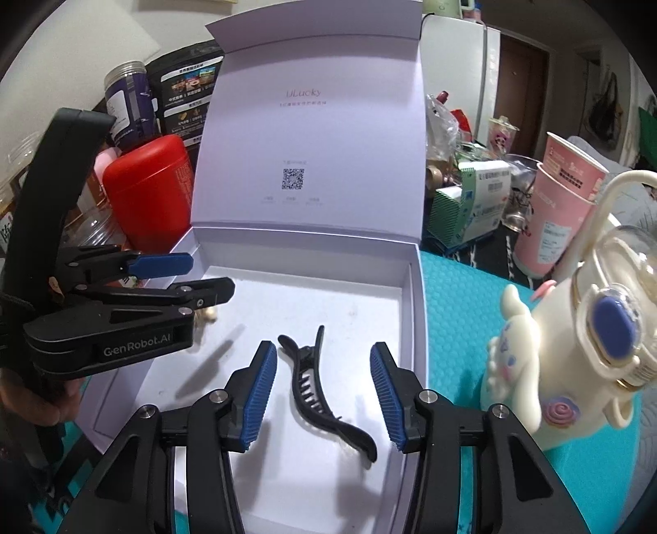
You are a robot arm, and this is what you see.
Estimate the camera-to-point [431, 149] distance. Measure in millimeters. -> 298
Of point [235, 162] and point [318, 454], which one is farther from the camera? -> point [235, 162]
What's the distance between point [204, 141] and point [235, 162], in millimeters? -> 53
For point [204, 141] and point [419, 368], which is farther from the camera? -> point [204, 141]
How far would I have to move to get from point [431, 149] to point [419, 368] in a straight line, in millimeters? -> 302
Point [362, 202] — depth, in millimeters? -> 196
